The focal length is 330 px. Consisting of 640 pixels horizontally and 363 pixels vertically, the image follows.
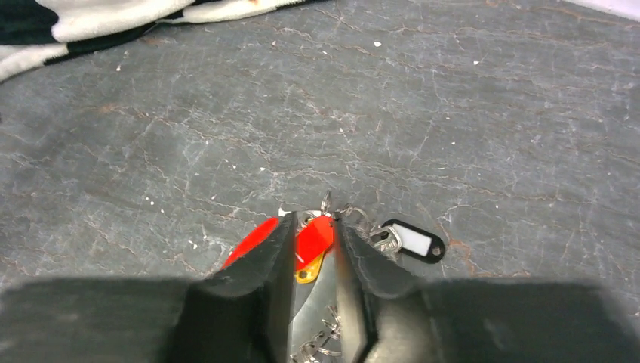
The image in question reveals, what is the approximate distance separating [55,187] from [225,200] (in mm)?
169

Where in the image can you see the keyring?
[251,241]

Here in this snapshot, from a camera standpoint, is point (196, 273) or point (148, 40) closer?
point (196, 273)

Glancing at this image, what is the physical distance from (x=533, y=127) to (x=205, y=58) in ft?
1.078

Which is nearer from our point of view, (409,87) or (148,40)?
(409,87)

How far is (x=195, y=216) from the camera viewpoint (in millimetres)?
273

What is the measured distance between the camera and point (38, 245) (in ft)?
0.910

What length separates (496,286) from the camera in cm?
3.3

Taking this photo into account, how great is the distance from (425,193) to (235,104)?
19.7 cm

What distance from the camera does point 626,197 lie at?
9.53 inches

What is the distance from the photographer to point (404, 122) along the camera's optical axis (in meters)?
0.292

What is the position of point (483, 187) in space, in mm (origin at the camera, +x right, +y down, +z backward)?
(131, 4, -257)

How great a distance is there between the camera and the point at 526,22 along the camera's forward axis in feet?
1.079

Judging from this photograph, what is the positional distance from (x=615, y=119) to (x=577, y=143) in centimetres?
4.1

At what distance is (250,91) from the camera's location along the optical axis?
328 millimetres

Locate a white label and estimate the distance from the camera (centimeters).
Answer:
(413, 241), 24.4 centimeters

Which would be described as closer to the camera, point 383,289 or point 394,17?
point 383,289

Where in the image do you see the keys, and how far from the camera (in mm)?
(315,240), 240 mm

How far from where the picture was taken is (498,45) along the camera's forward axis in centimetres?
32.0

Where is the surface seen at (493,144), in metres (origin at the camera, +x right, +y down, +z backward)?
(0.148, -0.032, -0.273)
